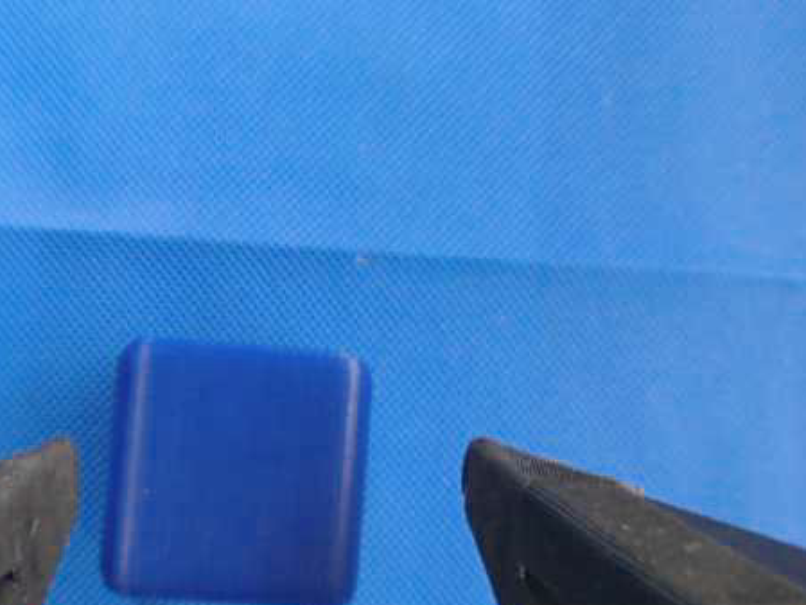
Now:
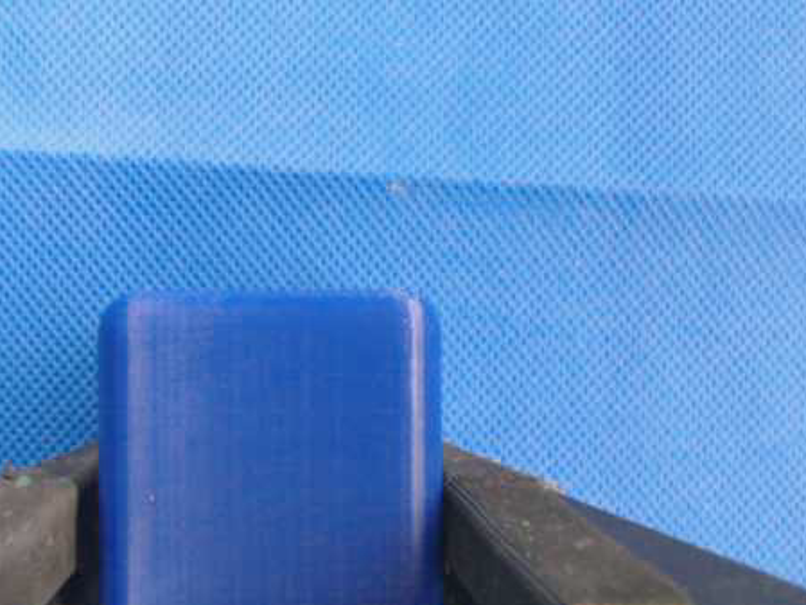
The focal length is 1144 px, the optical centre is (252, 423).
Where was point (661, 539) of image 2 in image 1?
on the gripper
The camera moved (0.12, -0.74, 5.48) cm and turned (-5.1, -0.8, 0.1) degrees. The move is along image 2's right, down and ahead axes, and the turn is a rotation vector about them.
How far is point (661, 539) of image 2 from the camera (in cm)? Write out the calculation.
In image 1: it moves with the camera, so can't triangulate
Estimated depth ≈ 11.3 cm
